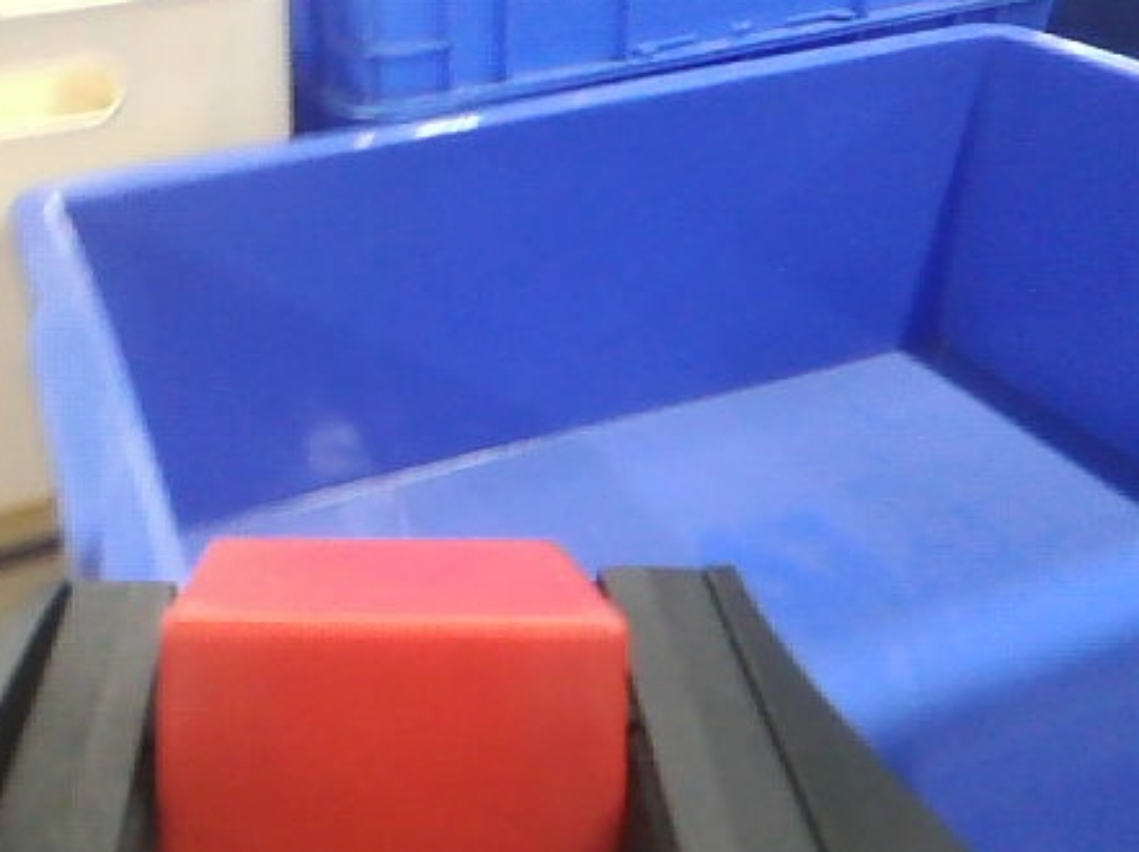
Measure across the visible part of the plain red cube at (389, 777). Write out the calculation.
Physical size ≈ 3.3 cm
Edge pixels: (158, 777), (623, 777)
Size in the image = 623 − 158 = 465 px
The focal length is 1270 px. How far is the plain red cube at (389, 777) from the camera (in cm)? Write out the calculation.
Depth = focal length × physical size ÷ size in the image = 1270 × 3.3 ÷ 465 = 9.0 cm
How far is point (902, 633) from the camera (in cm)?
25.4
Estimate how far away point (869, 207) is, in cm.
62.9
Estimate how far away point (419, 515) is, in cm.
57.2
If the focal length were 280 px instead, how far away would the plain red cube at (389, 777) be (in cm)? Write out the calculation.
Depth = focal length × physical size ÷ size in the image = 280 × 3.3 ÷ 465 = 2.0 cm
